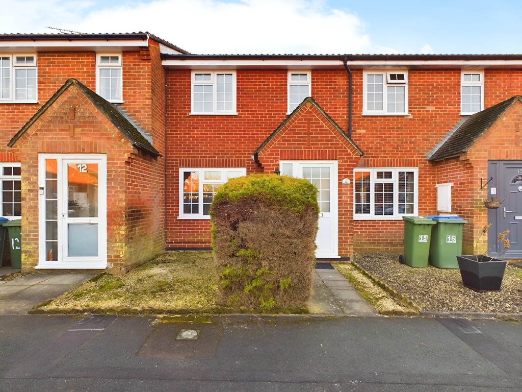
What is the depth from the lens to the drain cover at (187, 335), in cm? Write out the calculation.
Edge pixels: (177, 334), (198, 334)
Actual size across the line of sight ≈ 27.5 cm
Size in pixels = 198 − 177 = 21 px
Focal length ≈ 270 px
Distance = focal length × actual size / size in pixels = 270 × 27.5 / 21 = 353.6 cm
